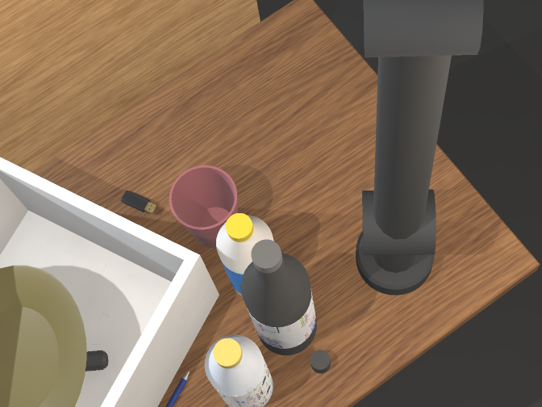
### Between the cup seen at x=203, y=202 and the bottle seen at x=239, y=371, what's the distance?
~1.0 feet.

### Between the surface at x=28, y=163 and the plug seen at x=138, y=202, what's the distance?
~1.5 feet.

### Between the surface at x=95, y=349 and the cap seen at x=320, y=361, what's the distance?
~0.9 feet.

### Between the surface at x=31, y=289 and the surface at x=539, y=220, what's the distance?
~4.6 feet.

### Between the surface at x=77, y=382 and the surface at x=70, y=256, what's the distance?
~0.8 feet.

